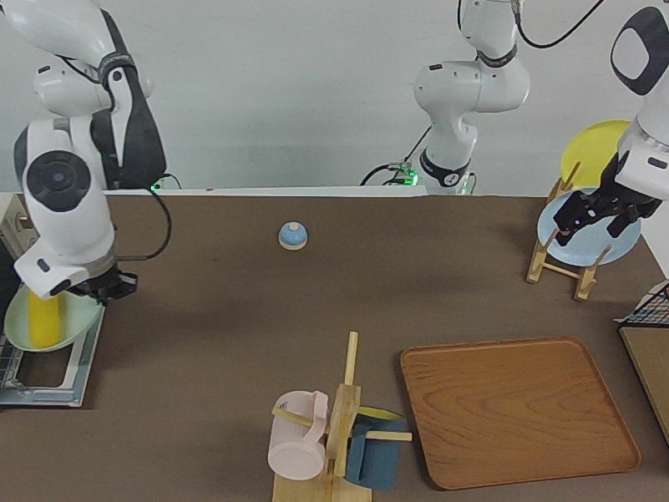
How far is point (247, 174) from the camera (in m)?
1.994
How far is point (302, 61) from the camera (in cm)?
162.1
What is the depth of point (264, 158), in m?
1.934
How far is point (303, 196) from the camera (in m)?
1.248
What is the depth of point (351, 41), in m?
1.569
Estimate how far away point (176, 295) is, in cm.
107.2
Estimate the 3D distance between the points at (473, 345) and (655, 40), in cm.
56.6
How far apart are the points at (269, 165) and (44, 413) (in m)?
1.315
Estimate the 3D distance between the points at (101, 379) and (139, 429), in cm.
12.9
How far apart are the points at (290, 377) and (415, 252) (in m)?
0.421
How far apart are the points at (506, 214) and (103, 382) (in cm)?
97.0
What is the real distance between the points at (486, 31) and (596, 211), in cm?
50.1
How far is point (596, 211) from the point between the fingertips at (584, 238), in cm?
8.5
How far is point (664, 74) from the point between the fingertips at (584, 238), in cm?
27.4
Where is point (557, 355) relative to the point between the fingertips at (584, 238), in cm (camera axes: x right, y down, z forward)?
5.9, 20.6, 18.6
